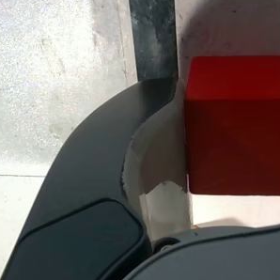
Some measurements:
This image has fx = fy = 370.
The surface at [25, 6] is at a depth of 15.3 centimetres.
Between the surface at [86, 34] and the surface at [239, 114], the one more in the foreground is the surface at [239, 114].
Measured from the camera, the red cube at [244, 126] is 11.2 centimetres away.
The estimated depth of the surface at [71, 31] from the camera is 15.5 centimetres.
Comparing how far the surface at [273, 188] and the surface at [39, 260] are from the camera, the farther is the surface at [273, 188].
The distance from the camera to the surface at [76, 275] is 6.5 centimetres.
